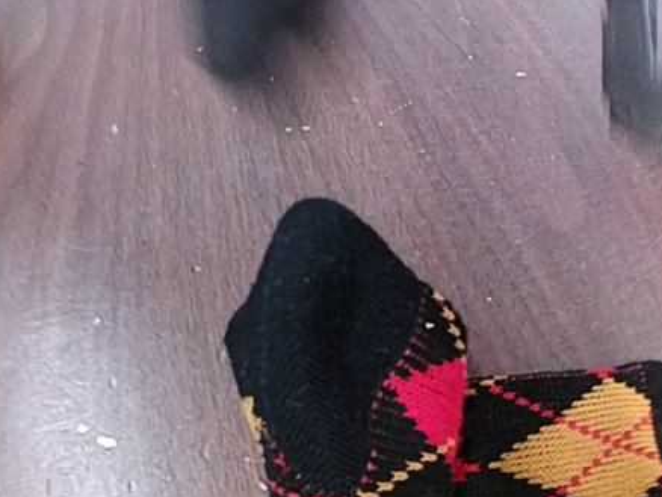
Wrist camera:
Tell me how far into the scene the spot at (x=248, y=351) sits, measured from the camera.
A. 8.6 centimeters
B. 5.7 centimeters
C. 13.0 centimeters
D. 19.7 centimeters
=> A.
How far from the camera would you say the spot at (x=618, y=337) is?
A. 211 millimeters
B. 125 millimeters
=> B.
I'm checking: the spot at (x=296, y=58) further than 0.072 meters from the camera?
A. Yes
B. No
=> A.
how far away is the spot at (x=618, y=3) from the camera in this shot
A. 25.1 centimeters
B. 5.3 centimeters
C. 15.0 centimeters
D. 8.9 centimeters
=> D.
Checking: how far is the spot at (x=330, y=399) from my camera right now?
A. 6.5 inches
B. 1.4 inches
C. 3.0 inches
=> C.
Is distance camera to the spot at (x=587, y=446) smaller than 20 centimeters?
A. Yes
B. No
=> A.
